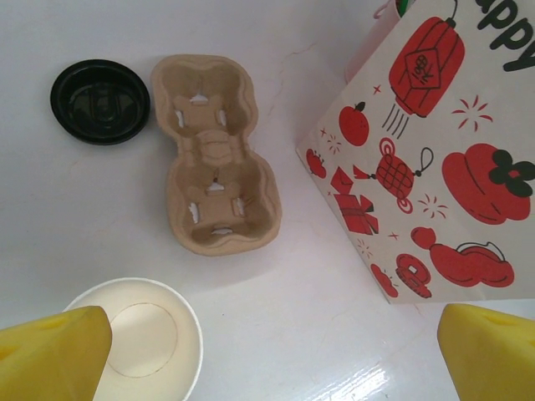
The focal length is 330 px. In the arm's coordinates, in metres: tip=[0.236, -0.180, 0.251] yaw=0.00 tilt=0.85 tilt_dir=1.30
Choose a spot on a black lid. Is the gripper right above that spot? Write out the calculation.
Black lid: at (99, 98)
Where the gripper would land: (199, 324)
Offset right in the image ≈ -0.119 m
Offset up in the image ≈ 0.220 m
Image right, in the arm's axes = (cos(yaw), sin(yaw)) = (cos(0.00), sin(0.00)) = (1.000, 0.000)
Image up, in the arm's axes = (-sin(yaw), cos(yaw)) = (0.000, 1.000)
Move = offset right × image right + offset up × image up = -0.119 × (1.000, 0.000) + 0.220 × (0.000, 1.000) = (-0.119, 0.220) m
Goal = tip + move = (0.236, -0.180) + (-0.119, 0.220) = (0.117, 0.040) m
Distance to move = √((-0.119)² + 0.220²) = 0.250 m
Lined up (within 0.02 m)? 0.250 ≥ 0.02, so no
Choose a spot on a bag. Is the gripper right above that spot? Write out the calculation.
Bag: at (419, 158)
Where the gripper would land: (199, 324)
Offset right in the image ≈ 0.145 m
Offset up in the image ≈ 0.117 m
Image right, in the arm's axes = (cos(yaw), sin(yaw)) = (cos(0.00), sin(0.00)) = (1.000, 0.000)
Image up, in the arm's axes = (-sin(yaw), cos(yaw)) = (0.000, 1.000)
Move = offset right × image right + offset up × image up = 0.145 × (1.000, 0.000) + 0.117 × (0.000, 1.000) = (0.145, 0.117) m
Goal = tip + move = (0.236, -0.180) + (0.145, 0.117) = (0.381, -0.063) m
Distance to move = √(0.145² + 0.117²) = 0.186 m
Lined up (within 0.02 m)? 0.186 ≥ 0.02, so no
